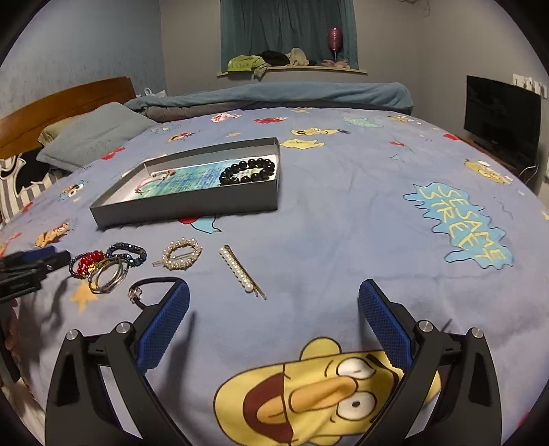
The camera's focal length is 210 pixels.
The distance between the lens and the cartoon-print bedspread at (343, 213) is 21 cm.
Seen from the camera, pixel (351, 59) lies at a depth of 163 cm.
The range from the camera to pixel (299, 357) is 10 cm.
